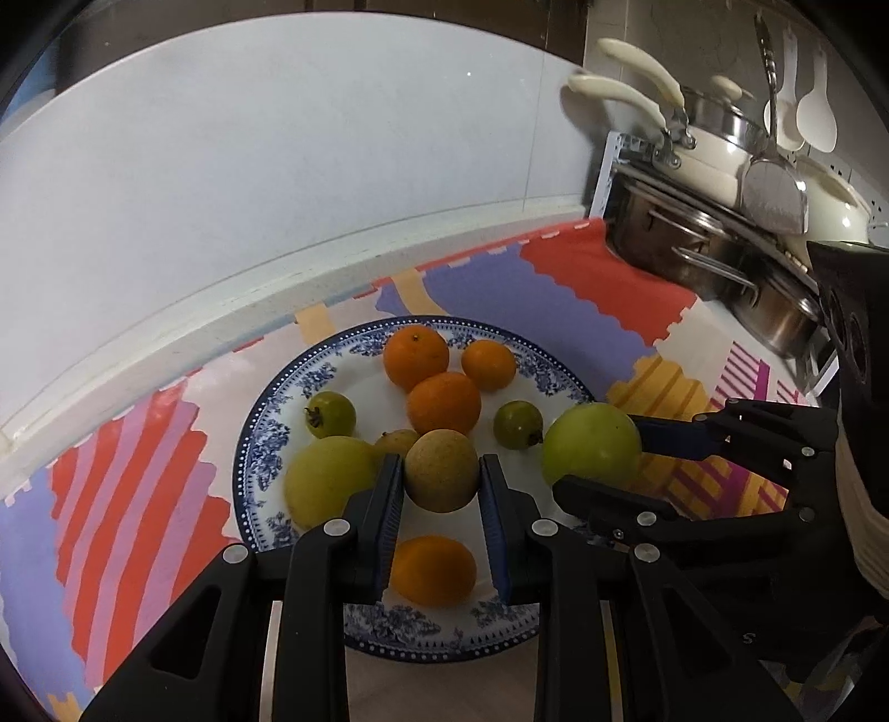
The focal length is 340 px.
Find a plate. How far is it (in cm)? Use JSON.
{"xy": [393, 627], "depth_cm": 11.4}
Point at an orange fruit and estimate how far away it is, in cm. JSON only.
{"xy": [415, 352], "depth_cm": 19.7}
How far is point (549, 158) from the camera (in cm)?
32.3
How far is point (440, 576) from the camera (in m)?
0.119
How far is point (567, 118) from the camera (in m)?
0.293
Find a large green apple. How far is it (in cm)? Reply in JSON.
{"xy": [594, 442], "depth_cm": 13.1}
